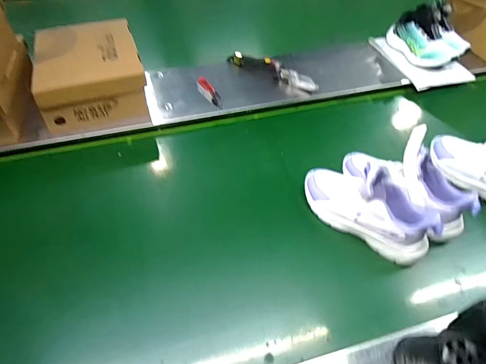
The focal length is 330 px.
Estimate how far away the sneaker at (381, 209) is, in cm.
59.7
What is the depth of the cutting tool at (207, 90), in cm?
88.3
